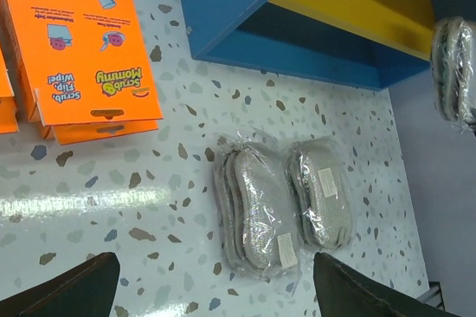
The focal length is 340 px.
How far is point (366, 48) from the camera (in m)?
0.735
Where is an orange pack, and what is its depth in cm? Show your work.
Pixel: (80, 54)
Edges: (18, 74), (144, 44)
Span in the image = √((144 − 18)² + (74 − 44)²) = 130 px
Real span ≈ 10.8 cm
Distance = focal length × real span / span in the image = 340 × 10.8 / 130 = 28.2 cm
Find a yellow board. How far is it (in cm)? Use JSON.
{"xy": [395, 19], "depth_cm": 52.8}
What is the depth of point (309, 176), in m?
0.471
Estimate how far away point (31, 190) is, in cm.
30.5
